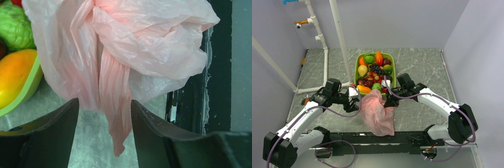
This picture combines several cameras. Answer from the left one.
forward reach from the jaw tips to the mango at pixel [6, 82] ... 51 millimetres
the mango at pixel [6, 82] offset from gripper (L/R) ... 138 millimetres left
